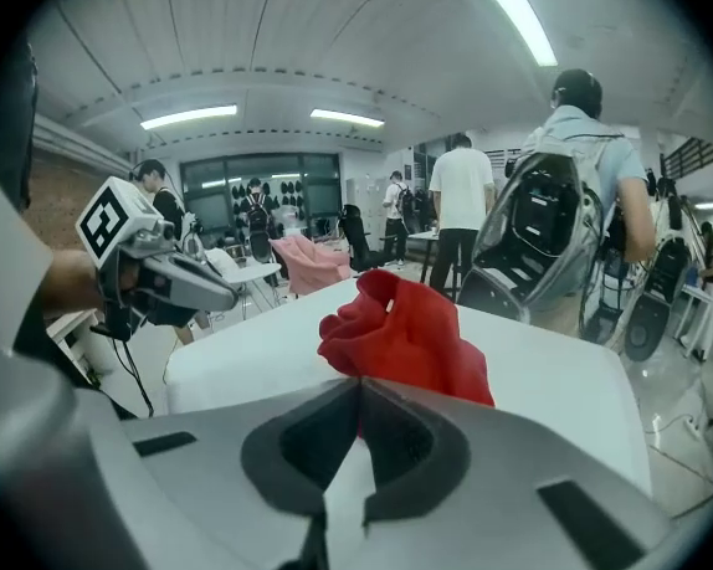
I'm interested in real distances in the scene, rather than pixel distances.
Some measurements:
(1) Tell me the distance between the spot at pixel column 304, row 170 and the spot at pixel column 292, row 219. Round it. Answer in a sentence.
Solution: The Euclidean distance from the spot at pixel column 304, row 170 to the spot at pixel column 292, row 219 measures 1.39 meters.
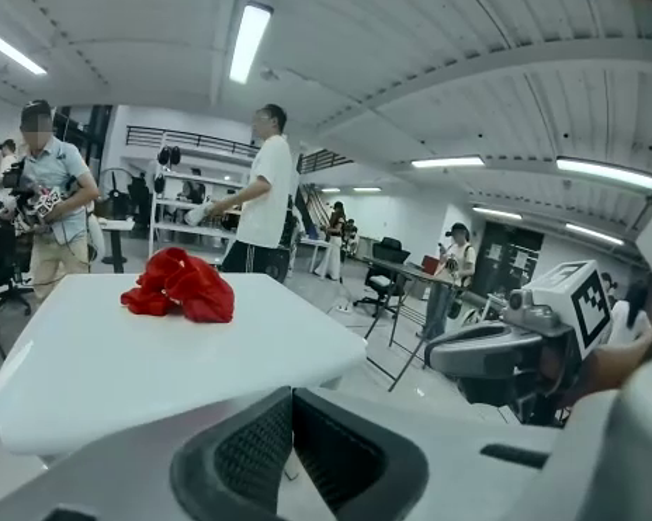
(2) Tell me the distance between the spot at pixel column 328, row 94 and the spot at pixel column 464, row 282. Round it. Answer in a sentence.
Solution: The Euclidean distance from the spot at pixel column 328, row 94 to the spot at pixel column 464, row 282 measures 3.13 meters.
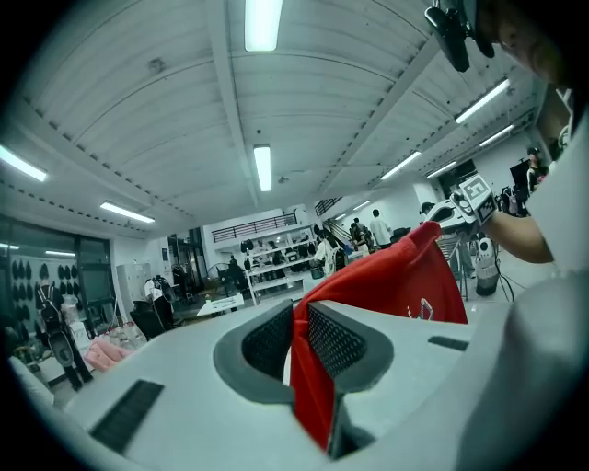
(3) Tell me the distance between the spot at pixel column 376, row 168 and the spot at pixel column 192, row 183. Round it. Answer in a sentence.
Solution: The Euclidean distance from the spot at pixel column 376, row 168 to the spot at pixel column 192, row 183 measures 4.49 meters.
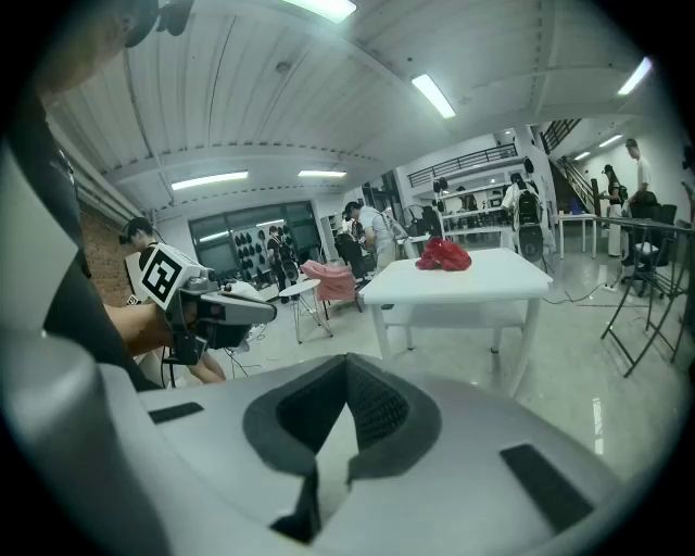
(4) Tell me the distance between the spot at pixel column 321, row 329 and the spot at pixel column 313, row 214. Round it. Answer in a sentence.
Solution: The Euclidean distance from the spot at pixel column 321, row 329 to the spot at pixel column 313, row 214 measures 4.18 meters.
